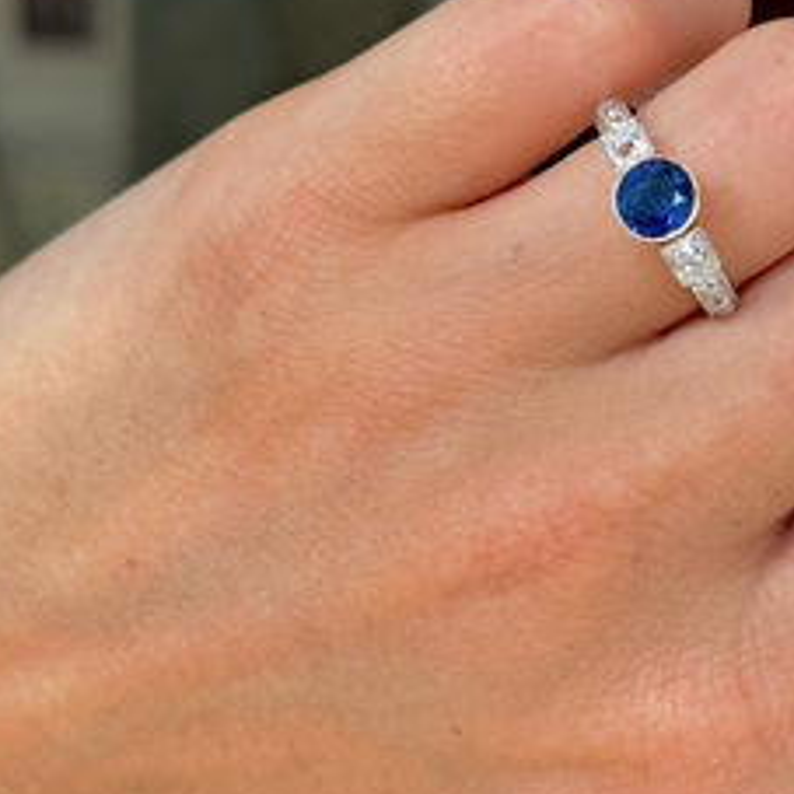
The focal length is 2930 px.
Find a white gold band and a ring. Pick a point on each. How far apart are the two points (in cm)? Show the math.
White gold band: at (683, 243), depth ~ 22.8 cm
Ring: at (662, 208), depth ~ 22.6 cm
Offset across the image ~ 0.3 cm
Depth offset = 22.8 - 22.6 = 0.2 cm
Total distance = sqrt(offset across the image**2 + depth offset**2) = sqrt(0.3**2 + 0.2**2) = 0.4 cm
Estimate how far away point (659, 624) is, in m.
0.246
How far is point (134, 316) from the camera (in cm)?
24.9
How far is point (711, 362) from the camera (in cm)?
23.3
